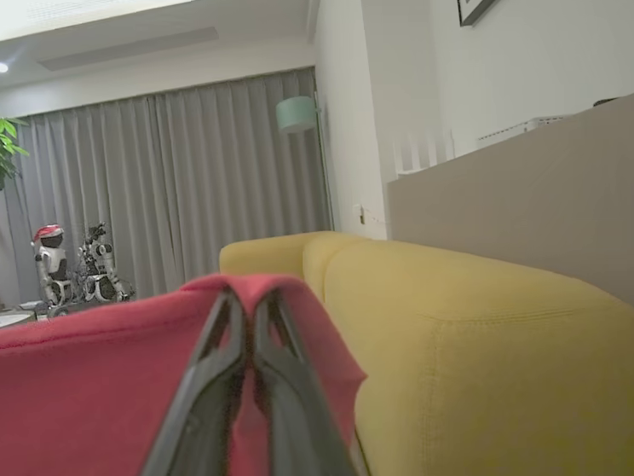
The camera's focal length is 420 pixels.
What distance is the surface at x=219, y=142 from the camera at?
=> 380.6cm.
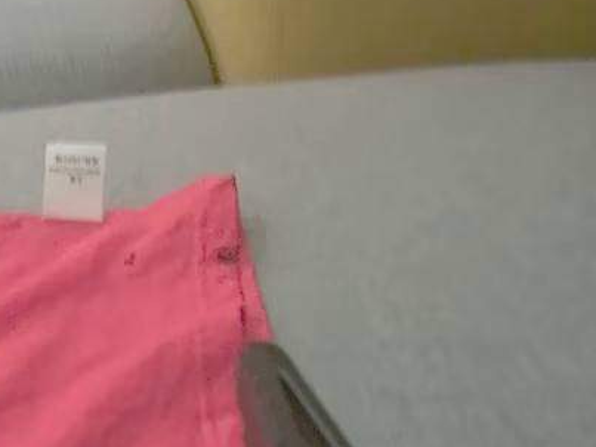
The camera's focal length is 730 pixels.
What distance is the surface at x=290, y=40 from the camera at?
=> 59.9cm.
